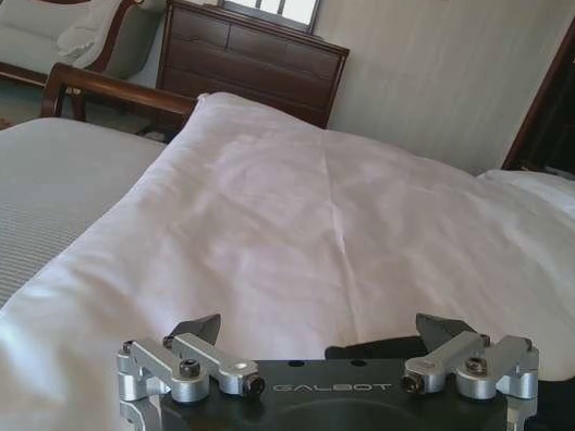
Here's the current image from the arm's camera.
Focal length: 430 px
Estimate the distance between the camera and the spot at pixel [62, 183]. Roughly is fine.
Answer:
approximately 93 cm
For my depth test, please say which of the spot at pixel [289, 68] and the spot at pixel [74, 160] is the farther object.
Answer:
the spot at pixel [289, 68]
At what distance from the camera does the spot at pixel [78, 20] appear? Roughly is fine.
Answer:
approximately 294 cm
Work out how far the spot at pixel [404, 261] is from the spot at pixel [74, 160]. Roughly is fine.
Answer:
approximately 85 cm
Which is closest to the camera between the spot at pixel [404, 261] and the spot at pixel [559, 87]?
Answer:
the spot at pixel [404, 261]
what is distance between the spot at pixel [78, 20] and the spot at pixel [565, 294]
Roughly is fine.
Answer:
approximately 327 cm
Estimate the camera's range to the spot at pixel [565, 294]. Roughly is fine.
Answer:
approximately 64 cm
